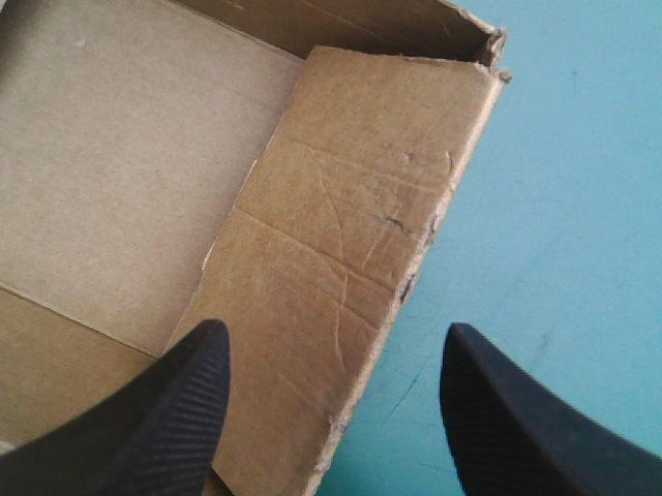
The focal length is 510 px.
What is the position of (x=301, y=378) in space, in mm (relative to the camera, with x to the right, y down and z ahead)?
(-10, 55, 181)

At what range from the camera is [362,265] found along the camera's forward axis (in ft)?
0.59

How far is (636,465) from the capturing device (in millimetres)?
67

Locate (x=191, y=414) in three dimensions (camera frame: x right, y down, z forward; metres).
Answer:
(-0.025, 0.035, 0.095)

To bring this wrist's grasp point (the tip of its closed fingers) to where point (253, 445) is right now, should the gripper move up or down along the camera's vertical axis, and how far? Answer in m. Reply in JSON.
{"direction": "down", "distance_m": 0.048}

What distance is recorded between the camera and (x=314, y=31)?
0.24m

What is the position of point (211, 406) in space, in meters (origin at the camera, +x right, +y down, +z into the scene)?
(-0.025, 0.038, 0.106)

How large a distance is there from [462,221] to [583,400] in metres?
0.12

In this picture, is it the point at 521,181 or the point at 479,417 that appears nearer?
the point at 479,417

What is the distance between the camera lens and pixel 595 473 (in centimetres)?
6.5

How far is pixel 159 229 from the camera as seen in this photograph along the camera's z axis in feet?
0.89

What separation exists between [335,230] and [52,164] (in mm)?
171

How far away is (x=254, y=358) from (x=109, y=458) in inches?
5.38

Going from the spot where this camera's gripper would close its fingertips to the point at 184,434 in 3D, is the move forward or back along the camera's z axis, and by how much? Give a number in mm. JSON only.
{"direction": "back", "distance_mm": 31}

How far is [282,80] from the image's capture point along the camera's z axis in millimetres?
275

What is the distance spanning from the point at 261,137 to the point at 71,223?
0.11 metres

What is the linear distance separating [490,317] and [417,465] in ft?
0.29

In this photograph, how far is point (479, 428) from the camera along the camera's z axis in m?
0.10

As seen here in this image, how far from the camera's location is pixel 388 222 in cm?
17.9

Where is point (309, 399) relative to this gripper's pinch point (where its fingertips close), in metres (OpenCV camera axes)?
(-0.008, 0.028, 0.053)

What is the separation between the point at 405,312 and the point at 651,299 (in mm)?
132

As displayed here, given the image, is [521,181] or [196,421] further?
[521,181]

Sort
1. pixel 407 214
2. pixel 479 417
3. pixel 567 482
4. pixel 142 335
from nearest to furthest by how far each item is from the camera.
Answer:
pixel 567 482, pixel 479 417, pixel 407 214, pixel 142 335

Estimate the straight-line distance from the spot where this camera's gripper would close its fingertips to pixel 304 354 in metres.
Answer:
0.06

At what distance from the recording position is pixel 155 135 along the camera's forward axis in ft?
0.90

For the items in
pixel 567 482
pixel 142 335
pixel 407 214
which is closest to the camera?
pixel 567 482

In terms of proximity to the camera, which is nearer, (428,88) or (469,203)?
(428,88)
